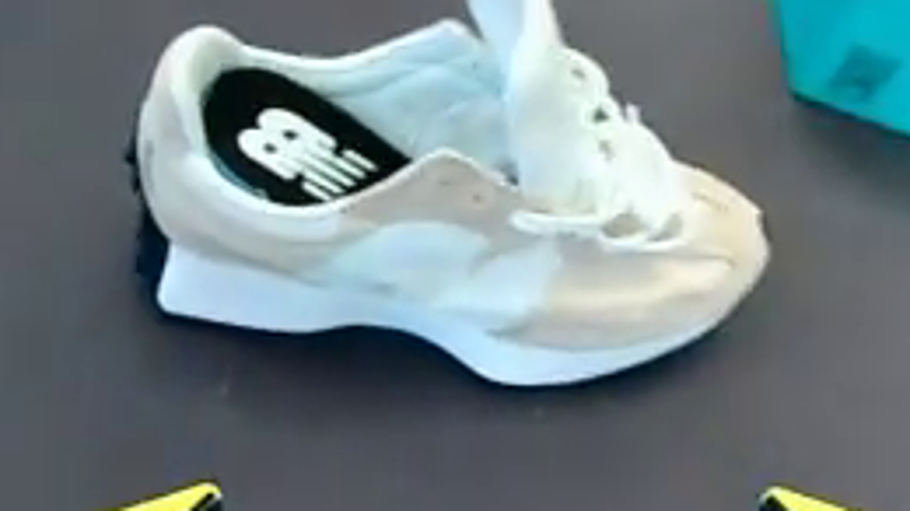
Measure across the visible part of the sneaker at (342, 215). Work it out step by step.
Physical span ≈ 21.6 cm
Edges: (163, 255), (662, 144)
Span in the image = √((662 − 163)² + (255 − 144)²) = 511 px
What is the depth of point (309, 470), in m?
0.29
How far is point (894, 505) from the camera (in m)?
0.33
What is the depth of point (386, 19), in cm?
44.7
